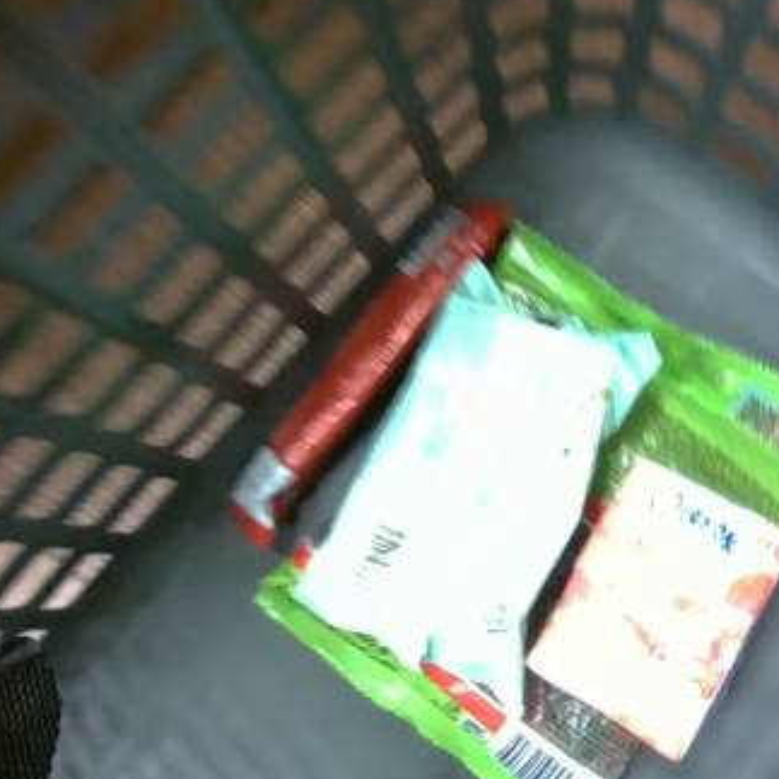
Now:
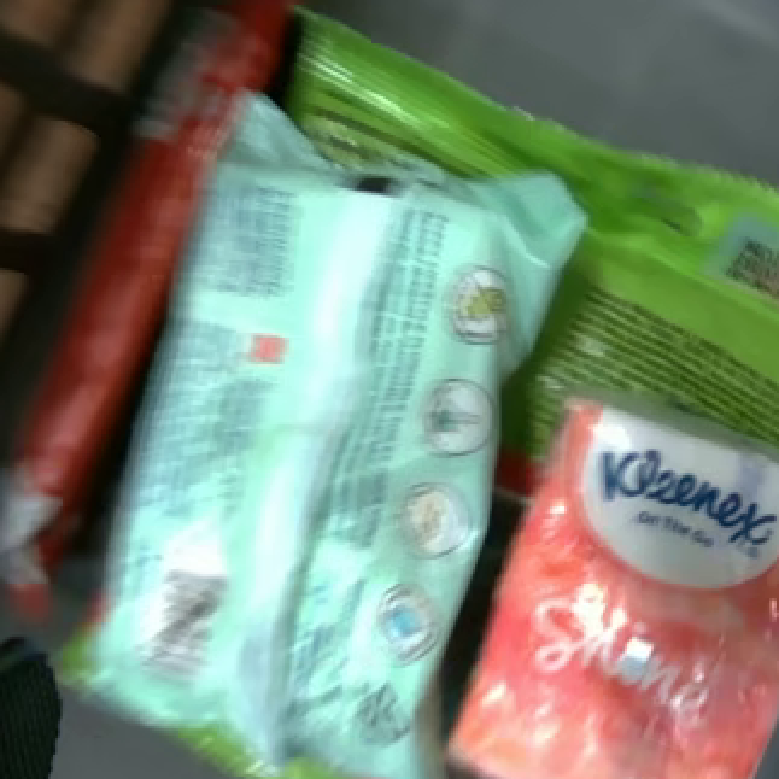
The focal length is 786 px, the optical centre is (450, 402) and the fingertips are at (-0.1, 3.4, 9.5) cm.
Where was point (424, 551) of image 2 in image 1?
[540, 531]
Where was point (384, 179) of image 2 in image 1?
[552, 320]
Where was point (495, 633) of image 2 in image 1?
[570, 587]
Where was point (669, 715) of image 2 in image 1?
[668, 650]
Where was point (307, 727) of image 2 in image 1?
[444, 629]
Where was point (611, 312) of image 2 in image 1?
[664, 423]
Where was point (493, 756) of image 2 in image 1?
[554, 667]
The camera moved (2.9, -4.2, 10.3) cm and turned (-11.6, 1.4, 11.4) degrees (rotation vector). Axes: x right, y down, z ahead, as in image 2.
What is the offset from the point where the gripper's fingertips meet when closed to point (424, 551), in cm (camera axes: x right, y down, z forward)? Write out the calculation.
In image 1: (540, 531)
Lens distortion: small
Corrected for the turn = (540, 531) rotated by (11.6, -1.4, -11.4) degrees = (528, 353)
Disparity in y = 353 - 551 = -198 px
Pixels from centre = 353 - 402 = -49 px
Depth = (focal length * move down - pixels from centre * move ahead) / disparity = (786 * (-4.2) - (-49) * 10.3) / (-198) = (-3301.2 - (-504.7)) / (-198) = -2796.5 / (-198) = 14.1 cm
Right of the camera = (x - centre x) * depth / focal length = (424 - 450) * 14.1 / 786 = -0.5 cm
Down from the camera = (y - centre y) * depth / focal length = (551 - 402) * 14.1 / 786 = 2.7 cm
Offset = (right, down, depth) - fingertips = (-0.5, 2.7, 14.1) - (-0.1, 3.4, 9.5) = (-0.4, -0.7, 4.6) cm
Is that point where the fingertips would close? no
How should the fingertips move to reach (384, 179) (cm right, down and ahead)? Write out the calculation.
In image 1: (552, 320)
Lens distortion: small
Corrected for the turn = (552, 320) rotated by (11.6, -1.4, -11.4) degrees = (502, 137)
Disparity in x = 502 - 384 = 118 px
Pixels from centre = 502 - 450 = 52 px
Depth = (focal length * move right - pixels from centre * move ahead) / disparity = (786 * 2.9 - 52 * 10.3) / 118 = (2279.4 - 535.6) / 118 = 1743.8 / 118 = 14.8 cm
Right of the camera = (x - centre x) * depth / focal length = (384 - 450) * 14.8 / 786 = -1.2 cm
Down from the camera = (y - centre y) * depth / focal length = (179 - 402) * 14.8 / 786 = -4.2 cm
Offset = (right, down, depth) - fingertips = (-1.2, -4.2, 14.8) - (-0.1, 3.4, 9.5) = (-1.1, -7.6, 5.3) cm
Is that point where the fingertips would close? no
